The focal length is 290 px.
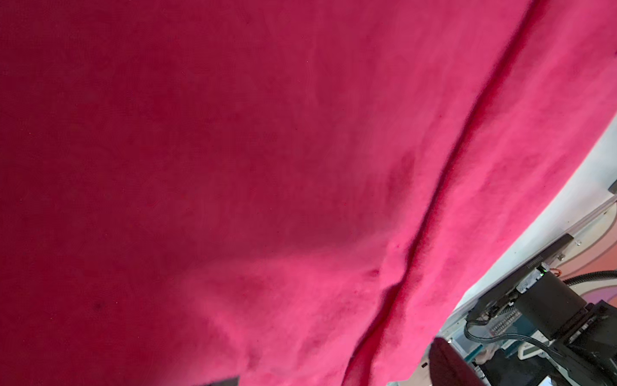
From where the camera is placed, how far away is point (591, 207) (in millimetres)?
351

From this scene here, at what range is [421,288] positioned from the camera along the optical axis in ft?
0.457

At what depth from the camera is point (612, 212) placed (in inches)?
19.01

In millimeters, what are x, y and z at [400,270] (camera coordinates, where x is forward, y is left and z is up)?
(130, -43, -33)

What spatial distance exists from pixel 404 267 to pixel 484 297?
0.266 metres

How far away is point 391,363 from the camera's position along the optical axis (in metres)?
0.177

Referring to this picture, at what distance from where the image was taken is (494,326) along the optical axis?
36.1 cm

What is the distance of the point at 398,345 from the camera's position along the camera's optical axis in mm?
168

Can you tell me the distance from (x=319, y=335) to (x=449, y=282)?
7.8 cm

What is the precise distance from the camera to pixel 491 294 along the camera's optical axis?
0.323m

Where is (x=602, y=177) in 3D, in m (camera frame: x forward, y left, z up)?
(0.271, -0.304, 0.015)

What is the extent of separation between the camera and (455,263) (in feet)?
0.470

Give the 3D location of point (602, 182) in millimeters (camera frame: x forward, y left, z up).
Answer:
(288, -322, 11)

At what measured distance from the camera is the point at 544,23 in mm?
63
